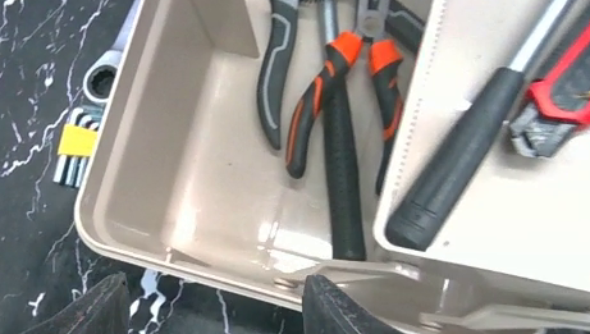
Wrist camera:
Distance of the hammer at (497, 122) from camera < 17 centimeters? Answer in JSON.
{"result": false}
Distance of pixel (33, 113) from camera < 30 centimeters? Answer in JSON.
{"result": false}
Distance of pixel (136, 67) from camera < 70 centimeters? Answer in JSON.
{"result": true}
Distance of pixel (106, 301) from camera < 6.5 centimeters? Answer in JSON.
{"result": false}
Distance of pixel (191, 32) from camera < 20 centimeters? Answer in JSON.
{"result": false}
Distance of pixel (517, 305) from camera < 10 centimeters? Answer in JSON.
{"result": false}
